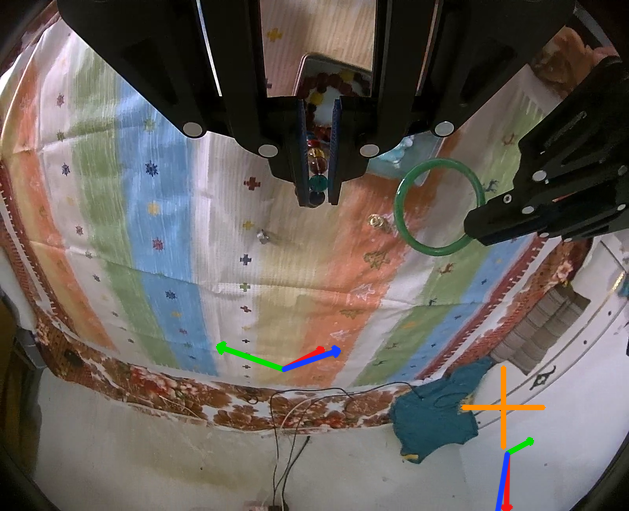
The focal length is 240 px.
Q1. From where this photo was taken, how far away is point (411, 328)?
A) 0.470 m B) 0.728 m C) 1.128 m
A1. A)

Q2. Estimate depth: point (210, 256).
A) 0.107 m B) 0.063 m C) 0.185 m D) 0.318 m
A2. D)

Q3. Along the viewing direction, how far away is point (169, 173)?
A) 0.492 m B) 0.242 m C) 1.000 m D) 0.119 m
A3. B)

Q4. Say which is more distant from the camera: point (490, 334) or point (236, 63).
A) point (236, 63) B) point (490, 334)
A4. B)

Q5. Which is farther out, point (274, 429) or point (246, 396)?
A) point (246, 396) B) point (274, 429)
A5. B)

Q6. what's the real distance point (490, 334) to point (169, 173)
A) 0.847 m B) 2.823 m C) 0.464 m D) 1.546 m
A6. A)

